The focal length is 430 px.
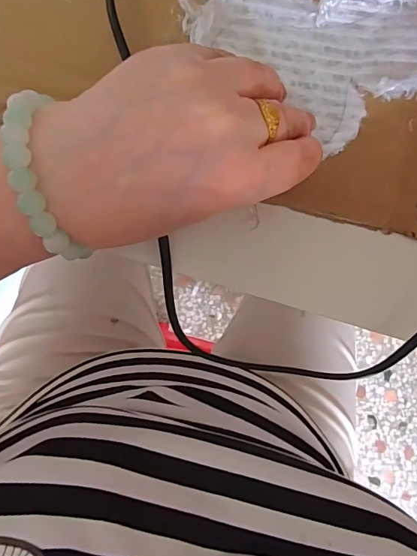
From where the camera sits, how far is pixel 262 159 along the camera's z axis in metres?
0.164

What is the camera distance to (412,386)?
1009mm

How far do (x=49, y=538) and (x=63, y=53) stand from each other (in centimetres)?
21.7

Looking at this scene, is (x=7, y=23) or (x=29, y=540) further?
(x=7, y=23)

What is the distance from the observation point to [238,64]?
0.170m

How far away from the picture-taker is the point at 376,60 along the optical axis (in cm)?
21.9

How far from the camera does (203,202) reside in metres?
0.162

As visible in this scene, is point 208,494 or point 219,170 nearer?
point 219,170

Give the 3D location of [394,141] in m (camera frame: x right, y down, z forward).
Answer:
(0.104, -0.076, 0.223)

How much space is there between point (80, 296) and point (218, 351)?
0.531 ft

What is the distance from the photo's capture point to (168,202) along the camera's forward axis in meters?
0.165

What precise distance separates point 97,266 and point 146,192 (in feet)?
0.927

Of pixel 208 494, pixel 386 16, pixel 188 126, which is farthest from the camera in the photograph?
pixel 386 16

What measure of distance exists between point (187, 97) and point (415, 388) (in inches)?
41.53

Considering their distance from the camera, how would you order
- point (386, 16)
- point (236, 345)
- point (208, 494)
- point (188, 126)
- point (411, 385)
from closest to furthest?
1. point (188, 126)
2. point (208, 494)
3. point (386, 16)
4. point (236, 345)
5. point (411, 385)

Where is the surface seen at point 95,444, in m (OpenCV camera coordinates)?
(-0.046, 0.069, 0.191)

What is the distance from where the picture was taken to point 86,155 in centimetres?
16.6

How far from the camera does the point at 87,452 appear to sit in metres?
0.187

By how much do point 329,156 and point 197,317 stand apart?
2.692 feet

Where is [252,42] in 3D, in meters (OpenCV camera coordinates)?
(0.024, -0.129, 0.222)

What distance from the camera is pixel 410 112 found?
0.729ft

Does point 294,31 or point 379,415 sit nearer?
point 294,31
